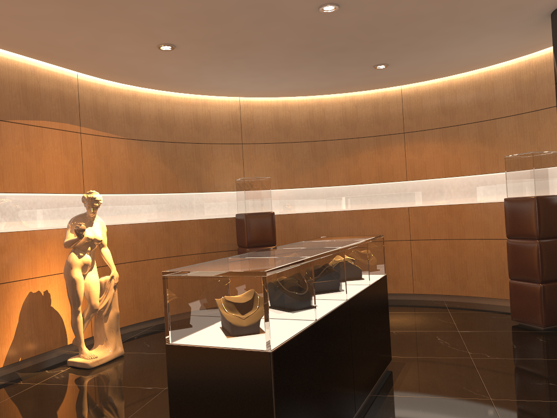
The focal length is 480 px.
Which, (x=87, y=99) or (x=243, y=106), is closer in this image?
(x=87, y=99)

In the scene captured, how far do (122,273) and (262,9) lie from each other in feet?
12.6

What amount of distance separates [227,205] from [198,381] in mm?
5201

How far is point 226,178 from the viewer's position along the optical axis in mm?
7503

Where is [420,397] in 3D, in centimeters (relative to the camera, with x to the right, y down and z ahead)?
(110, 145, 373)

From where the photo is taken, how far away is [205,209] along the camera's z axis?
24.0 feet

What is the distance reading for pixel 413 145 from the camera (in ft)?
24.3

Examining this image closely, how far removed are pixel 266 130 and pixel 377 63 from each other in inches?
87.7

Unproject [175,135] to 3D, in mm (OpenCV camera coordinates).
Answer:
(-1508, -1076, 7094)

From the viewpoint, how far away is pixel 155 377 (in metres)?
4.54

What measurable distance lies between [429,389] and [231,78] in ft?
14.7

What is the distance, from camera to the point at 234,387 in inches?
91.0

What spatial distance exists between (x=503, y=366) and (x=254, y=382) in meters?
3.00

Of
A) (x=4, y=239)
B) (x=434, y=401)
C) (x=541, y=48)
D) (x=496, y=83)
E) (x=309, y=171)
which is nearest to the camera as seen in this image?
(x=434, y=401)

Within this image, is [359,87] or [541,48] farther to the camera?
[359,87]

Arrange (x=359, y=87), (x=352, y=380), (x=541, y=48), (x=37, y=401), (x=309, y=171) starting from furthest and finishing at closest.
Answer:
(x=309, y=171)
(x=359, y=87)
(x=541, y=48)
(x=37, y=401)
(x=352, y=380)

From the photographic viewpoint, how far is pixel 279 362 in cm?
230

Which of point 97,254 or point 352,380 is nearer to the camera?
point 352,380

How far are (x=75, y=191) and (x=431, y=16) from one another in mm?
4402

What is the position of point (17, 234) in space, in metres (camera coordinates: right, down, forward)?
(-2.74, 0.27, 5.07)

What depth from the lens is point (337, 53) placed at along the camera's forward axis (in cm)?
566

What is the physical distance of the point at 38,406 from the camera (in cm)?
399

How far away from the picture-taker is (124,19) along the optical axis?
14.3ft
